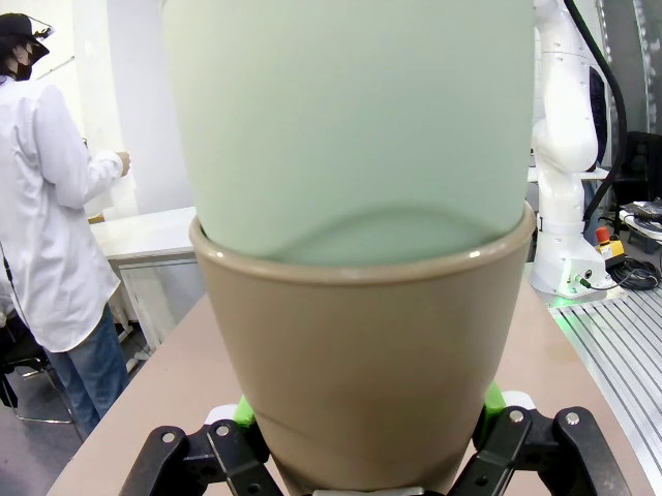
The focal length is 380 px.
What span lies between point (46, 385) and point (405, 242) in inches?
107.38

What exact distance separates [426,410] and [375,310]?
32 mm

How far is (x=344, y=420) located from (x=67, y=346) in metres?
0.93

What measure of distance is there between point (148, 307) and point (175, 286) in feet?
0.69

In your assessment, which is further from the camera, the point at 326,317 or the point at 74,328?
the point at 74,328

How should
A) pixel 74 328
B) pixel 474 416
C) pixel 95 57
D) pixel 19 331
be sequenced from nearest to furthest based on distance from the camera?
1. pixel 474 416
2. pixel 74 328
3. pixel 95 57
4. pixel 19 331

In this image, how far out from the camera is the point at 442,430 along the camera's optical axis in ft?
0.27

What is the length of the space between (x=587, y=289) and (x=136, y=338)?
2557 millimetres

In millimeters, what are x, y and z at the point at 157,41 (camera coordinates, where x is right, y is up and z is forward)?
(-1039, 1269, 1819)

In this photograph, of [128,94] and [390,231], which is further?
[128,94]

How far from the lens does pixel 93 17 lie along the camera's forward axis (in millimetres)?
1353

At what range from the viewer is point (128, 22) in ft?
5.02

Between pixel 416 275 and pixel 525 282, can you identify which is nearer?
pixel 416 275

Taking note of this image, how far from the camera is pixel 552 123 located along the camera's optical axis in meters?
0.64

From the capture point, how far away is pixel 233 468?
81 mm

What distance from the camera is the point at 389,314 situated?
0.203ft

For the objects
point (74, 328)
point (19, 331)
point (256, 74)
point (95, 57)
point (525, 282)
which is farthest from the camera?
point (19, 331)

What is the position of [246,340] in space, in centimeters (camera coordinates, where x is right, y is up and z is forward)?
(-1.7, -1.8, 7.4)

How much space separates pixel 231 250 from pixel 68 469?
1.438ft

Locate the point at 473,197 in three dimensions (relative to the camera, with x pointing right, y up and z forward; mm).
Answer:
(24, 10, 61)

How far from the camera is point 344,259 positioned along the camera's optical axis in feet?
0.20

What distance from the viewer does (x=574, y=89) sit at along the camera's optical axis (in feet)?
1.93

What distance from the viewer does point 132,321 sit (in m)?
2.42
